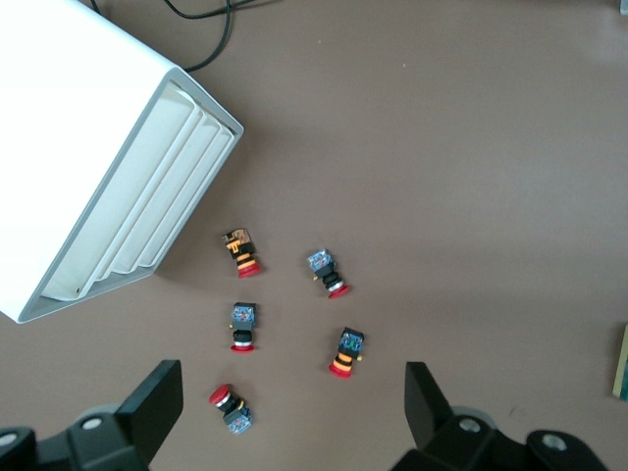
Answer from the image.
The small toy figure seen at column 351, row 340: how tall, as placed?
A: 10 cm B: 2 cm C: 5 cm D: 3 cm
D
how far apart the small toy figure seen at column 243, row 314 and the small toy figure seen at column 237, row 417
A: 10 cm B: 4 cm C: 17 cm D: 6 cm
C
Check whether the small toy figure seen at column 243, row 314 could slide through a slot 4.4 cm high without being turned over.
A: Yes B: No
A
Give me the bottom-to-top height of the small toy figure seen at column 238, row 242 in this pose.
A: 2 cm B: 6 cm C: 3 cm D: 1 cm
C
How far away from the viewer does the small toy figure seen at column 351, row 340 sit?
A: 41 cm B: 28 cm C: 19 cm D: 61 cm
D
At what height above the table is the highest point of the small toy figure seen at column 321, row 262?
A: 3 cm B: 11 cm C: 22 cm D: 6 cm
A
